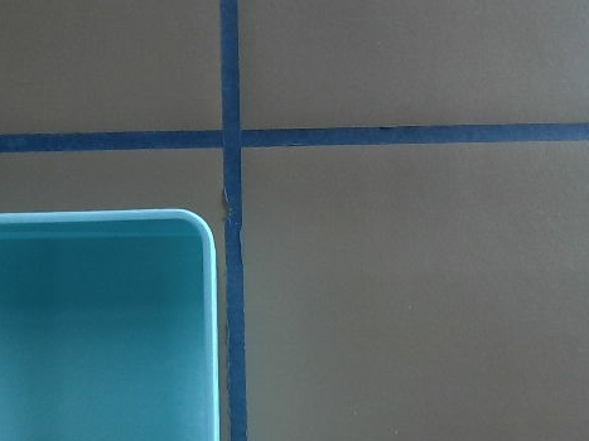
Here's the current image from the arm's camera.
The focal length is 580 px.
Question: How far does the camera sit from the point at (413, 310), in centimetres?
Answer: ~34.2 cm

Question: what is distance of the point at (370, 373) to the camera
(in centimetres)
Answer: ~34.1 cm

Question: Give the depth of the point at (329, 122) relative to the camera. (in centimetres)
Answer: ~34.2 cm

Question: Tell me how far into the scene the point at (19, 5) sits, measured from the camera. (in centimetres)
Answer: ~33.7 cm

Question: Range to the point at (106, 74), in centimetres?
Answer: ~33.8 cm

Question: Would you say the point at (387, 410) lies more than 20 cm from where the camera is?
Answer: yes

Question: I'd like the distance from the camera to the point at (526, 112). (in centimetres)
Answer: ~34.7 cm

